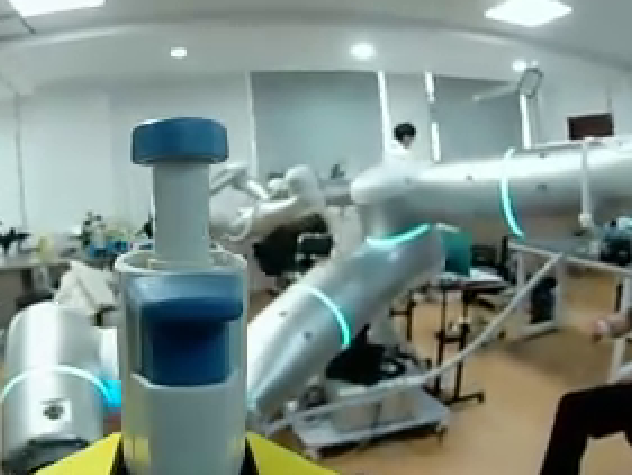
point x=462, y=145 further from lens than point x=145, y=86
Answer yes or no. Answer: yes
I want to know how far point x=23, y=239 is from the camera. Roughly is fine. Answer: Maybe 3.9 m.
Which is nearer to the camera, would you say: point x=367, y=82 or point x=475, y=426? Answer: Should be point x=475, y=426.
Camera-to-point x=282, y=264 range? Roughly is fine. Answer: 4.2 m from the camera.
